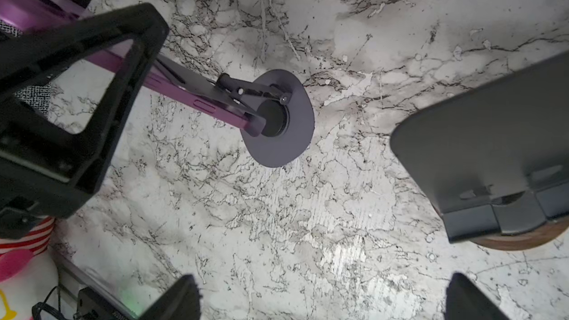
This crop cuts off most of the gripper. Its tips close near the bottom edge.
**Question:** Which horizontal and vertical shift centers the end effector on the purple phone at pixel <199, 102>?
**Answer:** Left: 3.0 in; up: 0.6 in.

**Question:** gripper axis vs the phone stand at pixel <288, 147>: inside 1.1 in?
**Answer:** No.

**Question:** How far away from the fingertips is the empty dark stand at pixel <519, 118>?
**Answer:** ~3.2 in.

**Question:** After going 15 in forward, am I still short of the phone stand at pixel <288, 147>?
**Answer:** No.

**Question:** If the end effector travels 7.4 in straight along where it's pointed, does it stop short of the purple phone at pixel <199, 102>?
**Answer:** No.

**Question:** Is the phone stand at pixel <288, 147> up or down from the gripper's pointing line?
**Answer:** Down.

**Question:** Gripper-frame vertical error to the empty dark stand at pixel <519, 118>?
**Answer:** Up: 1.9 in.

